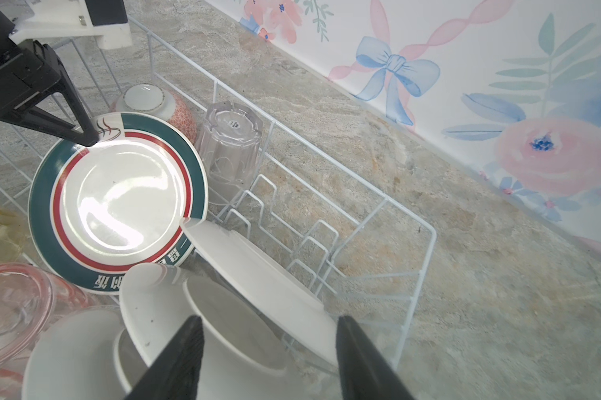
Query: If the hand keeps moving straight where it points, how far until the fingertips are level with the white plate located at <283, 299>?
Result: ~5.7 centimeters
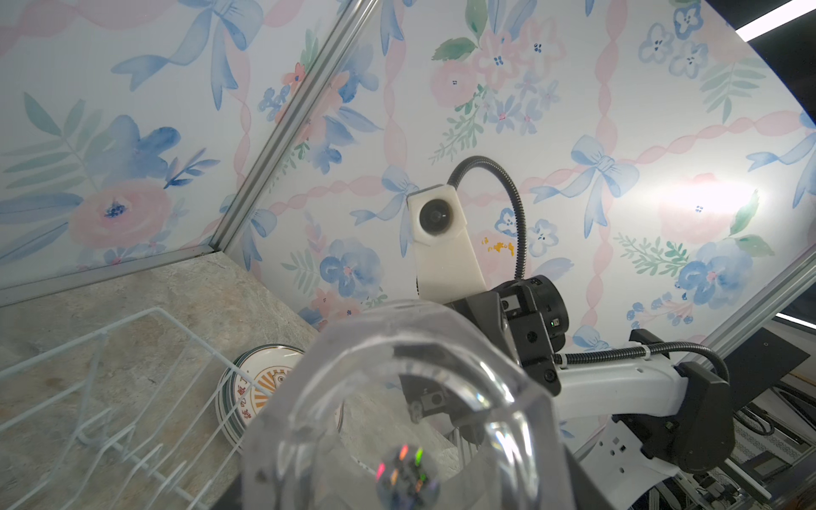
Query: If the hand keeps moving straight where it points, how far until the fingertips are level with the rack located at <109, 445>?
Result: ~11.9 centimeters
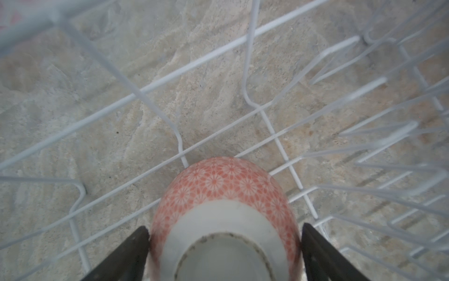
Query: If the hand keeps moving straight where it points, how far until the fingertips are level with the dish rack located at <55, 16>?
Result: ~0.7 centimeters
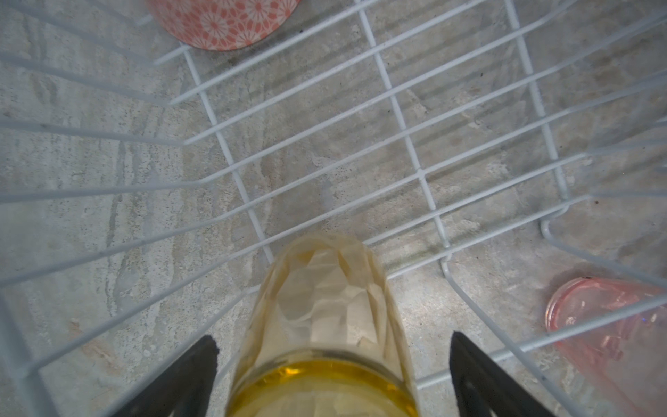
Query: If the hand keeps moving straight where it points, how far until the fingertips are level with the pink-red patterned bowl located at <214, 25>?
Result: ~9.7 centimeters
